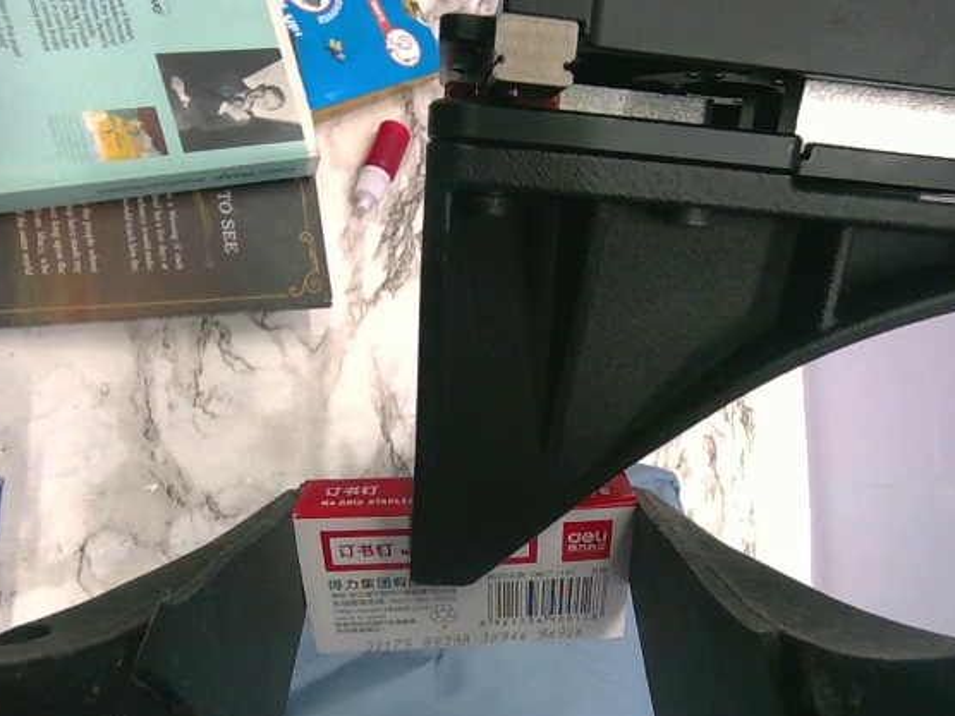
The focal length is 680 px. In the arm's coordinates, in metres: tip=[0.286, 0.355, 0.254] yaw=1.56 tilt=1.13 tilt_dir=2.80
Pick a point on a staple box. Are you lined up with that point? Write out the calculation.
Staple box: at (529, 608)
Where the gripper would land if lowered vertically: (473, 505)
Error right in the picture ≈ 0.007 m
Error up in the picture ≈ -0.022 m
Picture right, in the arm's axes = (cos(yaw), sin(yaw)) = (cos(1.56), sin(1.56)) = (0.011, 1.000)
Picture up, in the arm's axes = (-sin(yaw), cos(yaw)) = (-1.000, 0.011)
Move = error right · picture right + error up · picture up = 0.007 · (0.011, 1.000) + (-0.022) · (-1.000, 0.011) = (0.022, 0.007) m
Goal = tip + move = (0.286, 0.355) + (0.022, 0.007) = (0.308, 0.362) m
Distance to move = √(0.022² + 0.007²) = 0.023 m
Lined up (within 0.02 m)? 0.023 ≥ 0.02, so no
